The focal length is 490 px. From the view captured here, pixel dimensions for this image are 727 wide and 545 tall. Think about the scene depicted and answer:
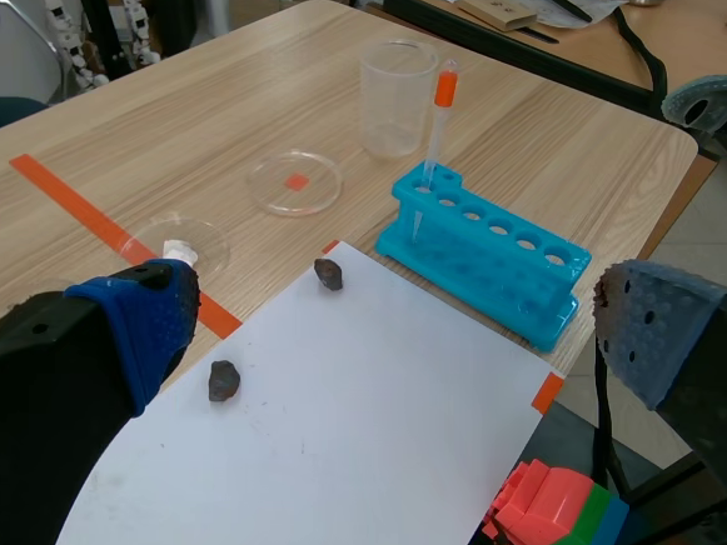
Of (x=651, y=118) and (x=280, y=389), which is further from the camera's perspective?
(x=651, y=118)

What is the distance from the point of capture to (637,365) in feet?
0.319

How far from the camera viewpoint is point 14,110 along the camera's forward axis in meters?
1.016

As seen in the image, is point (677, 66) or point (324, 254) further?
point (677, 66)

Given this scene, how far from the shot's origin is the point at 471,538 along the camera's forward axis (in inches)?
11.10

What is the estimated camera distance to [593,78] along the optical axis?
72.0 cm

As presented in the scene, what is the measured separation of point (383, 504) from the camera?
29.0 centimetres

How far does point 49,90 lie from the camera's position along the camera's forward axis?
1.739 m

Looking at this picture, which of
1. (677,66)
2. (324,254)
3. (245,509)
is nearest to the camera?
(245,509)

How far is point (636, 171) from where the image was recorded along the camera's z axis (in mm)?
532

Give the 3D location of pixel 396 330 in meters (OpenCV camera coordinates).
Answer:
(0.024, 0.044, 0.374)

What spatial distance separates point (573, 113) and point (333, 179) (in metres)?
0.326

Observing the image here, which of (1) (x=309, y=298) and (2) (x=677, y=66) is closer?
(1) (x=309, y=298)

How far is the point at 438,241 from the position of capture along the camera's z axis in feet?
1.319

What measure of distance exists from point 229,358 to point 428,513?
0.168 m

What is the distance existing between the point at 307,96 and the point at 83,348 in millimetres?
559

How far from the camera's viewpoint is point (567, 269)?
328 mm

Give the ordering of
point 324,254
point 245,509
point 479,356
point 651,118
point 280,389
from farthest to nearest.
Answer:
point 651,118 → point 324,254 → point 479,356 → point 280,389 → point 245,509

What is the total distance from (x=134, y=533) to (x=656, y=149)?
61.9cm

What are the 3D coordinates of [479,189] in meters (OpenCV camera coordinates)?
(0.116, -0.083, 0.495)

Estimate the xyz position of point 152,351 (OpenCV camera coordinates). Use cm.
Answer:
(-4.3, 1.6, 9.7)

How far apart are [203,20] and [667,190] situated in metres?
2.243

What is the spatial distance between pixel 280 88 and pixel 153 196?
0.762 ft
